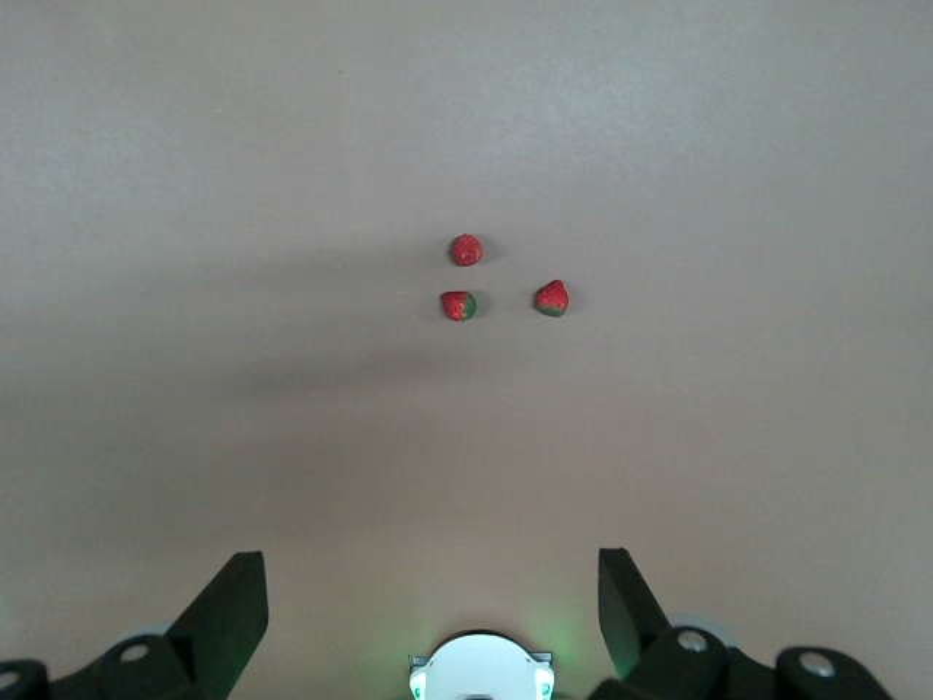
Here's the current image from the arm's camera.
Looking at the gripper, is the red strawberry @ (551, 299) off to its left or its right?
right
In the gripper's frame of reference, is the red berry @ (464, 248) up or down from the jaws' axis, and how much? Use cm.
11.6 up
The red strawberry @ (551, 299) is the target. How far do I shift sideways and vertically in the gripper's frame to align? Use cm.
9.7 to the right, 6.5 up
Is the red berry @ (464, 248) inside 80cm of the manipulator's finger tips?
yes
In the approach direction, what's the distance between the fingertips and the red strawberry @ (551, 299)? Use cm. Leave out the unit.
41.3
